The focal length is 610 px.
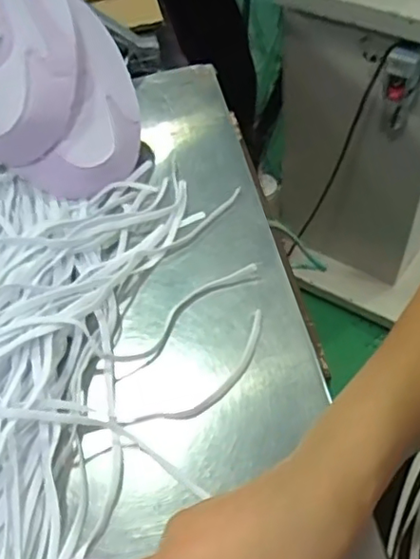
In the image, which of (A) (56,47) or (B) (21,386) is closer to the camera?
(B) (21,386)

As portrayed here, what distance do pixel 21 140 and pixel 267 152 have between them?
0.80 meters

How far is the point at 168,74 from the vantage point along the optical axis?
0.61m

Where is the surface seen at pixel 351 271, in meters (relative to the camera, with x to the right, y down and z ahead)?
(0.296, -0.015, 1.282)

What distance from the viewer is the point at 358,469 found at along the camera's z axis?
0.27m

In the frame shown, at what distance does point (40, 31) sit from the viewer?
1.580ft

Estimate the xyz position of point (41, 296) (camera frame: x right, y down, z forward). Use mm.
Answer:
(-118, 12, 422)

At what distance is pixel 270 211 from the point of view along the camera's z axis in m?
1.29

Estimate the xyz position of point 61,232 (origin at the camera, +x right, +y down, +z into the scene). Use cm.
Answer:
(-11.6, -3.7, 47.4)

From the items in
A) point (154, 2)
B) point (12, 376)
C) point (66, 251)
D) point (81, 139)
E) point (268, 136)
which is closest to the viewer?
point (12, 376)

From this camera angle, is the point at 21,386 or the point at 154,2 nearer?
the point at 21,386

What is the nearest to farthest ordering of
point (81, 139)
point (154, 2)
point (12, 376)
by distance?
point (12, 376) → point (81, 139) → point (154, 2)

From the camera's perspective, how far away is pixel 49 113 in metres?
0.49

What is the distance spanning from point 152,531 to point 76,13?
1.364 ft

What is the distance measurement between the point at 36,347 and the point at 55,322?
0.84 inches

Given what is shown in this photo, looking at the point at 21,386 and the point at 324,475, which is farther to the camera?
the point at 21,386

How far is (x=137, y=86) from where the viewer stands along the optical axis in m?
0.60

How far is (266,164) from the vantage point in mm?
1230

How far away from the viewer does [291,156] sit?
1.25 metres

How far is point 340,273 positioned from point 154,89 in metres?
0.77

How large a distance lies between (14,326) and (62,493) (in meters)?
0.11

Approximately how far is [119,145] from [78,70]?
67 millimetres

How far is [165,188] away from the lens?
0.53 metres
